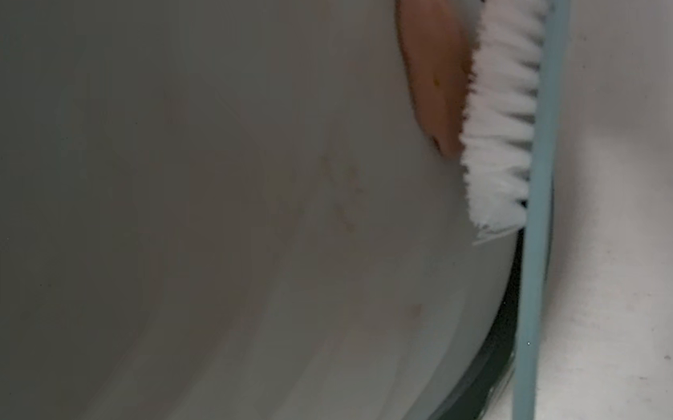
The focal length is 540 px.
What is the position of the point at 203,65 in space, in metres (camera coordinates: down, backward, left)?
(-0.014, -0.071, 0.013)

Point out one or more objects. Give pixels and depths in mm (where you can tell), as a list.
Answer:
- brush (527, 359)
- mud blob (435, 58): 102 mm

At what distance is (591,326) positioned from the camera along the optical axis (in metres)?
0.16

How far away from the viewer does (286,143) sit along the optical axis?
80mm

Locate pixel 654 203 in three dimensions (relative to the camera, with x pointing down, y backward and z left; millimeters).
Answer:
(-3, -153, -99)

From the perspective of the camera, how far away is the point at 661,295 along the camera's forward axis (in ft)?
0.48

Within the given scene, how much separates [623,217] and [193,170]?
0.14 metres

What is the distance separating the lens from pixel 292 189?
81 mm

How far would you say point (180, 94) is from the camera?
0.226 ft

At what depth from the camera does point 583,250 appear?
16.4 cm

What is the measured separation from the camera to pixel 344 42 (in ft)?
0.29

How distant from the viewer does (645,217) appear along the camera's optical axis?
6.05 inches
